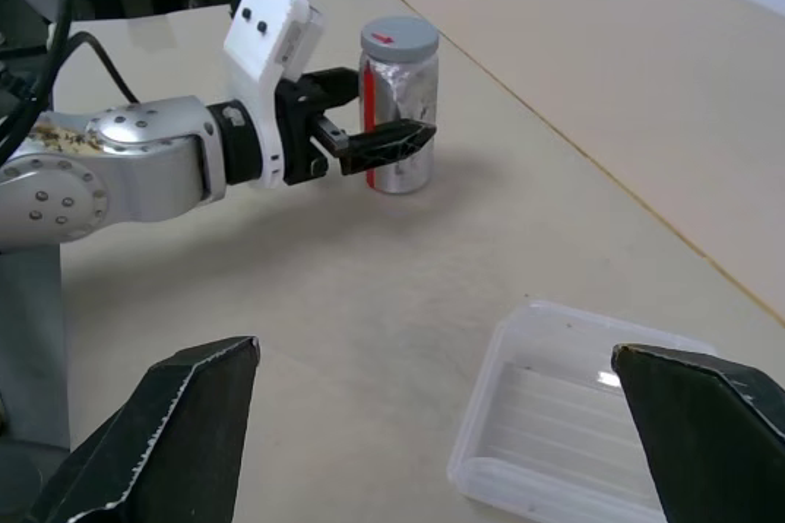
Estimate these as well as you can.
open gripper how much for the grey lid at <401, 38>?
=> approximately 4.7 centimeters
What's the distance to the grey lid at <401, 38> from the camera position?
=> approximately 35.4 centimeters
